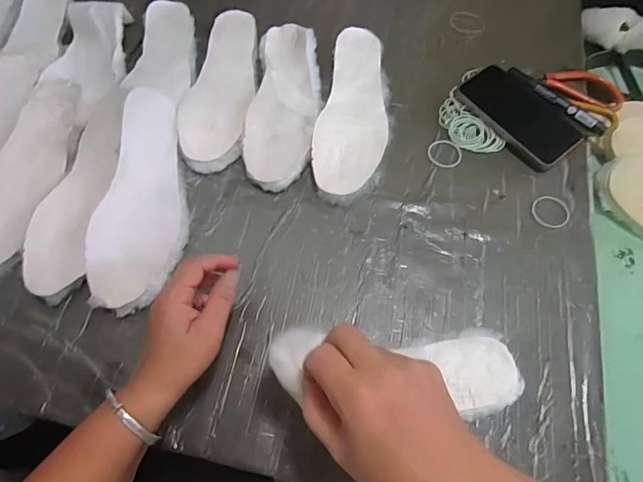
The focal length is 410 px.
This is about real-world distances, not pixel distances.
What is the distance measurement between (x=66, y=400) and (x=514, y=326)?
1.502 feet

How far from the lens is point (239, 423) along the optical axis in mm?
397

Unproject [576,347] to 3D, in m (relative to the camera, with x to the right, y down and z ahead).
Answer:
(0.262, 0.109, 0.422)

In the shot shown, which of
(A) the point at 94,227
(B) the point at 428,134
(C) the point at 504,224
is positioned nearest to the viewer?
(A) the point at 94,227

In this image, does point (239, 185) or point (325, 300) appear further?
point (239, 185)

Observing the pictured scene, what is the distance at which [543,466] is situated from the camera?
14.86 inches

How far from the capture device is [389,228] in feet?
1.587

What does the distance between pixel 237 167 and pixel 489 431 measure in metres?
0.402

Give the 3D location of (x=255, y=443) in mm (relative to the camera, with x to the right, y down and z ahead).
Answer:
(-63, 193, 390)

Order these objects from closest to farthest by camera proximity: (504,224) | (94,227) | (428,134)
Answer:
(94,227) < (504,224) < (428,134)

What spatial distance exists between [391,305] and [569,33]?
1.617 ft

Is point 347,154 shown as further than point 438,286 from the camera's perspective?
Yes

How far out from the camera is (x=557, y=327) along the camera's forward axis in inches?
16.96

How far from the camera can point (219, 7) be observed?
635 millimetres

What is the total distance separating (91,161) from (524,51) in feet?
1.995

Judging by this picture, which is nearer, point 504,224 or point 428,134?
point 504,224

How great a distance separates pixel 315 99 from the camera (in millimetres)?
547

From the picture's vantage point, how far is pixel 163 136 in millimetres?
507

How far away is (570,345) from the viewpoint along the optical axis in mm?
423

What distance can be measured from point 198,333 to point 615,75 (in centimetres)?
71.1

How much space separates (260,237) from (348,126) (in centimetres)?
18.3

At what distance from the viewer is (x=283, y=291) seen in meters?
0.453

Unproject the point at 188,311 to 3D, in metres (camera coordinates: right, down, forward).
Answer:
(-0.111, 0.059, 0.343)
